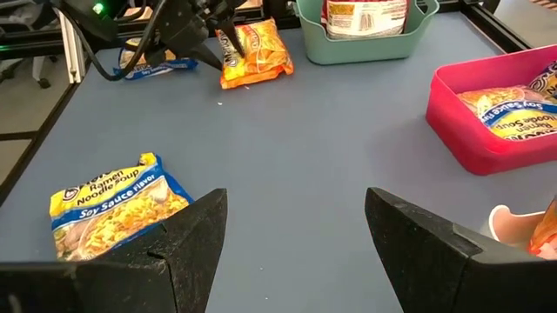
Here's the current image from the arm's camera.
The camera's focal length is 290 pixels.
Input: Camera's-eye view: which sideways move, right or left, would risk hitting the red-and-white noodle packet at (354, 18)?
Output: right
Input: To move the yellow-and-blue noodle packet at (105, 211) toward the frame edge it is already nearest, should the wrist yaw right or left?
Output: right
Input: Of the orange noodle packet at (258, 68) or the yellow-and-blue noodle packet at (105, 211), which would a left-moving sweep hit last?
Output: the yellow-and-blue noodle packet
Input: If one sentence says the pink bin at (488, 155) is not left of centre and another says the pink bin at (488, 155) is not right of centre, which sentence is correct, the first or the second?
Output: the first
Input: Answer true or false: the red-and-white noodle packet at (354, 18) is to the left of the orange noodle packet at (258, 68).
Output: false
